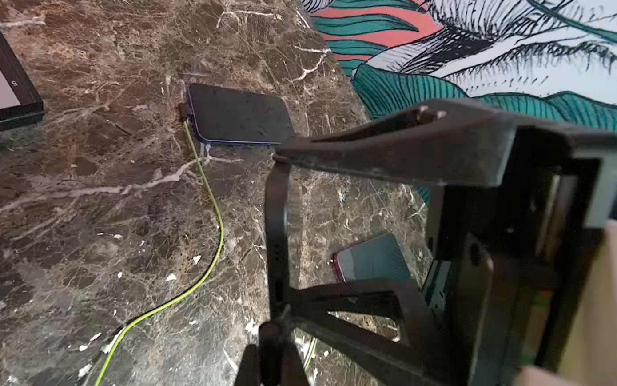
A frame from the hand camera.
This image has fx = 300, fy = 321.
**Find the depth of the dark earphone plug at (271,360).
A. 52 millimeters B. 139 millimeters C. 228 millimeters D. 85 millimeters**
D. 85 millimeters

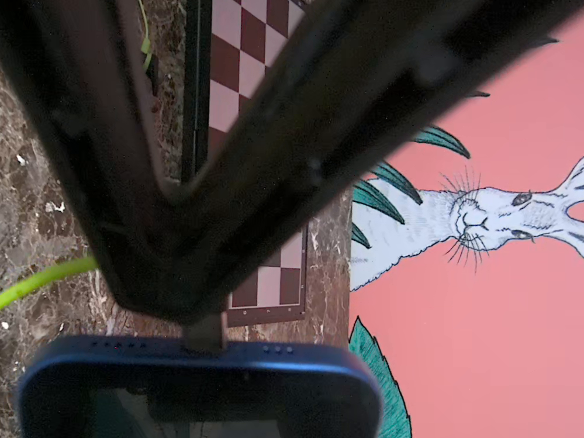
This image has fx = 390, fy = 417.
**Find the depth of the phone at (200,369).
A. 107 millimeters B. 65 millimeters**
B. 65 millimeters

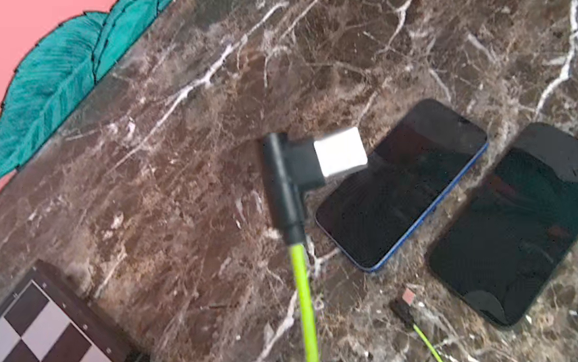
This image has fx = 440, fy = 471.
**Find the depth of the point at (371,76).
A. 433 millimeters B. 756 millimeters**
A. 433 millimeters

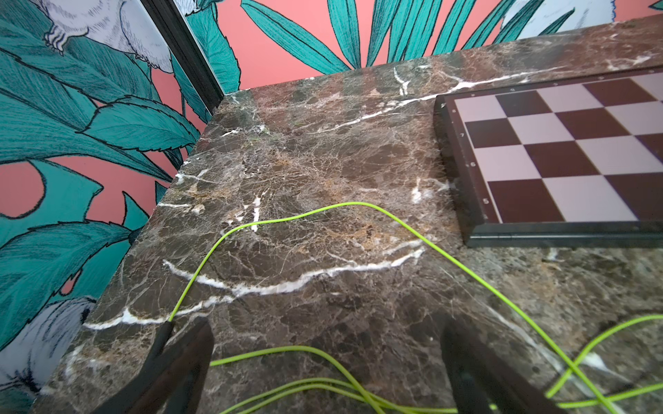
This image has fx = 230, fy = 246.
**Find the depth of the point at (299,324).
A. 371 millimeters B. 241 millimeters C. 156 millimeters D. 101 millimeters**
C. 156 millimeters

